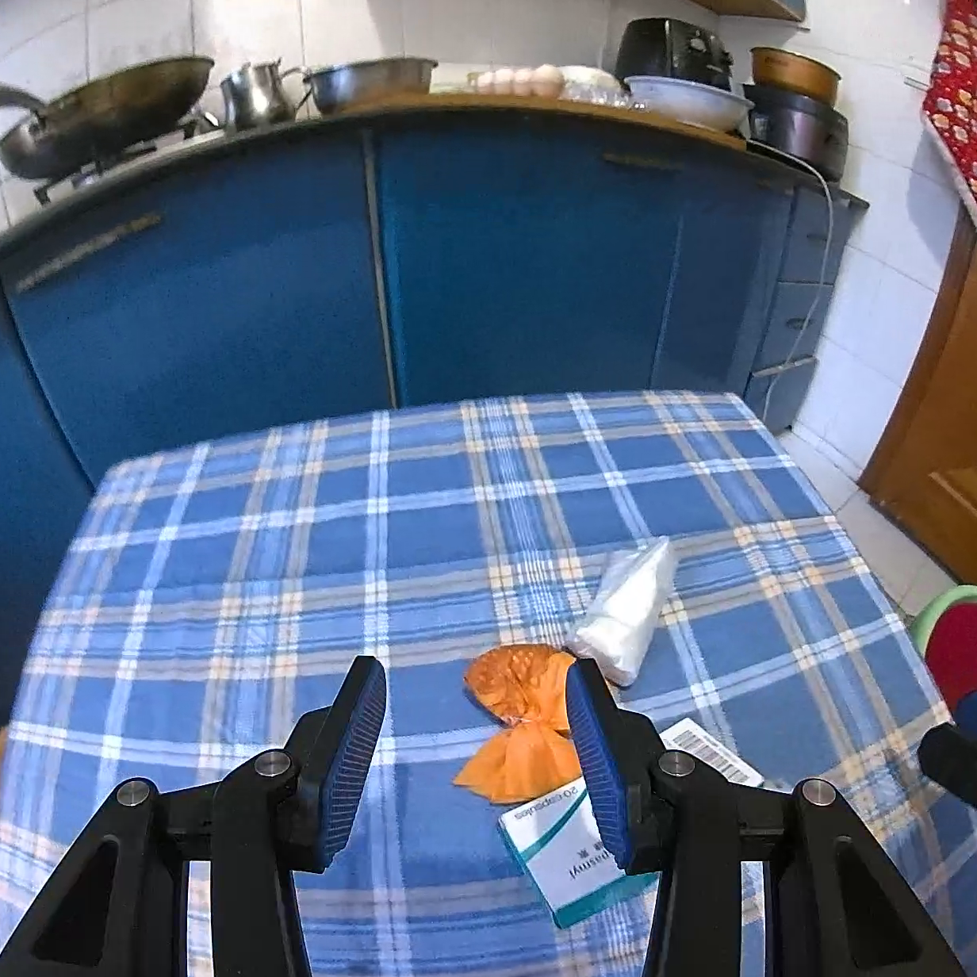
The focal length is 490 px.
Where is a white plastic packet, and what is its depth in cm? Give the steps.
Location: (630, 607)
Edge pixels: (598, 588), (659, 621)
Apparent size = sqrt((659 - 598)^2 + (621 - 588)^2) = 69 px
Actual size: about 3.2 cm
Depth = focal length * actual size / apparent size = 490 * 3.2 / 69 = 22.7 cm
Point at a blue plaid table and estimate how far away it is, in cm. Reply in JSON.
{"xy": [238, 572], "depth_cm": 26.1}
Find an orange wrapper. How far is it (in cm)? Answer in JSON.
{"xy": [519, 718], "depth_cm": 18.9}
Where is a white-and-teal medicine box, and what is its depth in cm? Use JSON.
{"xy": [575, 861], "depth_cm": 13.3}
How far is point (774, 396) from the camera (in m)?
1.08
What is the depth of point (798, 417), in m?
1.25
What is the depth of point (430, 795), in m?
0.18
